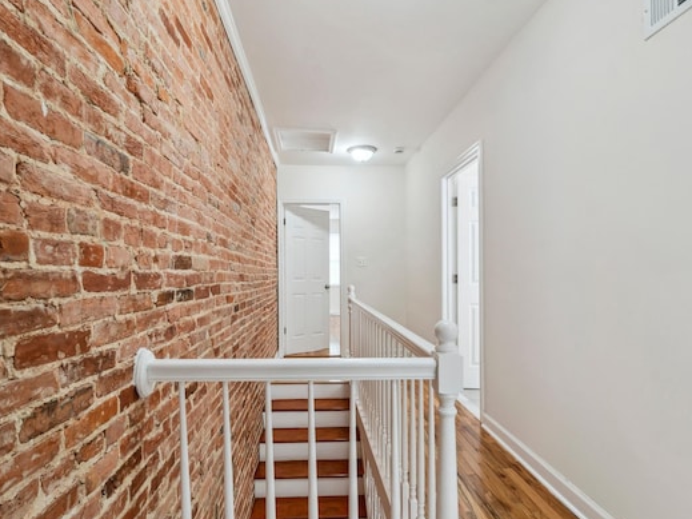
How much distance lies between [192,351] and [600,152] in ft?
6.51

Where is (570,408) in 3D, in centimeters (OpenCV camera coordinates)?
(112, 75, 179)

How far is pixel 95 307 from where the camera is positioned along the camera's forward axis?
80 cm

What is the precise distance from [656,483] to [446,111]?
2.99 m

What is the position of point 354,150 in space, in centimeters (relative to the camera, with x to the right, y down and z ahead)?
(8, -123, 406)

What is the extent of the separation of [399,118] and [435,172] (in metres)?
0.70

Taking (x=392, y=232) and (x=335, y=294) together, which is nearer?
(x=392, y=232)

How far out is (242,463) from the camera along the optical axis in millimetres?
2187

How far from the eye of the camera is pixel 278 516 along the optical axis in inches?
96.9

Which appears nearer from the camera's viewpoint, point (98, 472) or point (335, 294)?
point (98, 472)

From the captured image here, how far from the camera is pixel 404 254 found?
16.3 feet

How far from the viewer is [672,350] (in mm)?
1321

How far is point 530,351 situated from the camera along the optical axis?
214cm

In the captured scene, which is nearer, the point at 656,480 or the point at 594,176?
the point at 656,480

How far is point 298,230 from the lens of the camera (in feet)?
16.0

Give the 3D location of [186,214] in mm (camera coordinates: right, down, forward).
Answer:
(-611, -171, 1350)

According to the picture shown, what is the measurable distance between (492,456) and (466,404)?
839 mm

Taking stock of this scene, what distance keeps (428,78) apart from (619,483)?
271 cm

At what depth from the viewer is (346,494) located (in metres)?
2.75

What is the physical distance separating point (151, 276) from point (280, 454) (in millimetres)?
2425

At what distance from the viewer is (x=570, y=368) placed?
71.4 inches

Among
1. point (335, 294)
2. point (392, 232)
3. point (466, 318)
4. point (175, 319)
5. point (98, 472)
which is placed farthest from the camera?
point (335, 294)

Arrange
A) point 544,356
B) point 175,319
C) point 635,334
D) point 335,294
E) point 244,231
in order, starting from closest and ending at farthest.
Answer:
point 175,319, point 635,334, point 544,356, point 244,231, point 335,294
